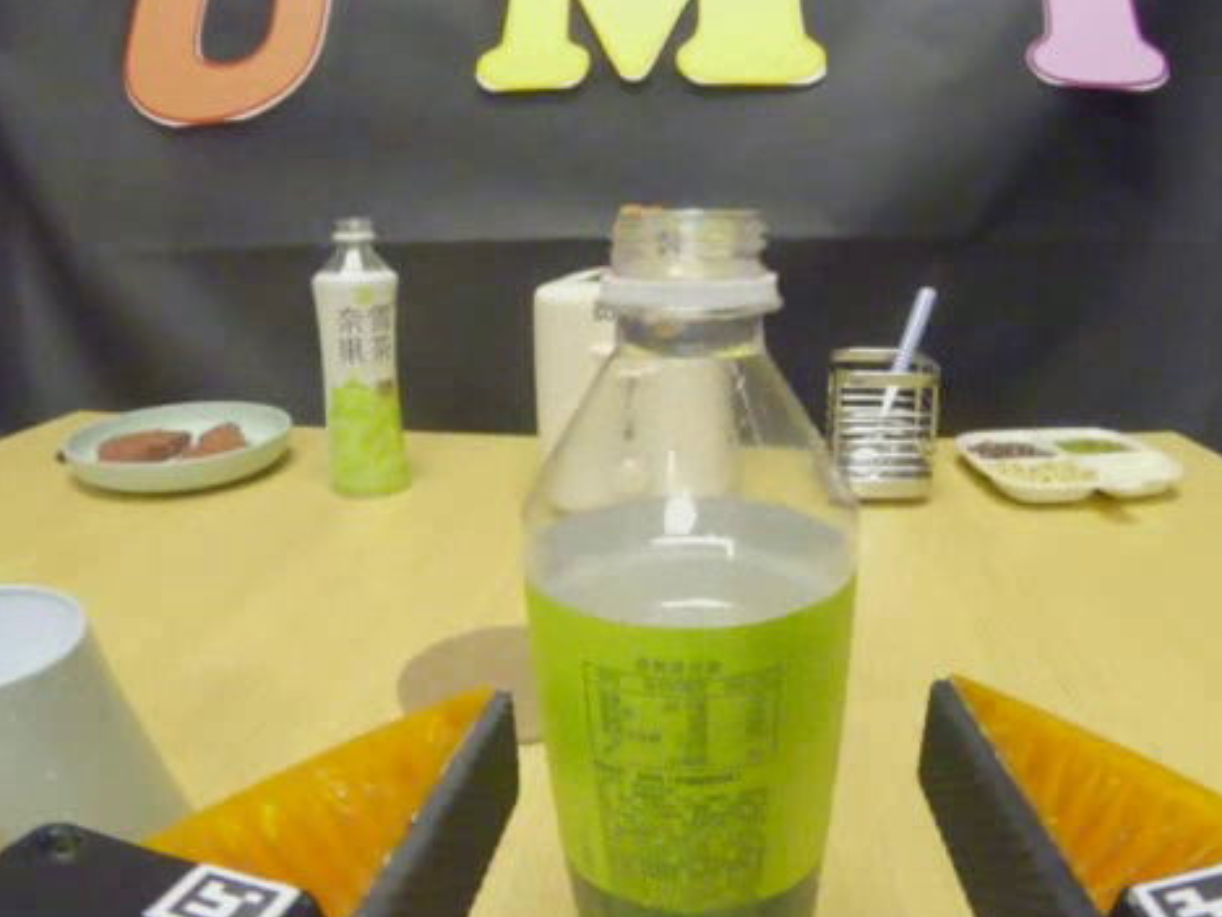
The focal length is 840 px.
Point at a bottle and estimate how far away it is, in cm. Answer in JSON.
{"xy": [686, 519], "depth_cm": 13.2}
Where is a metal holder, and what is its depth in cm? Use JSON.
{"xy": [881, 402], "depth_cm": 57.9}
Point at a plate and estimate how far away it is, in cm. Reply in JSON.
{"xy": [152, 480], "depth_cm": 49.5}
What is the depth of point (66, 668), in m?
0.151
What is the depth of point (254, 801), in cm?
9.2
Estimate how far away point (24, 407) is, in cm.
75.8
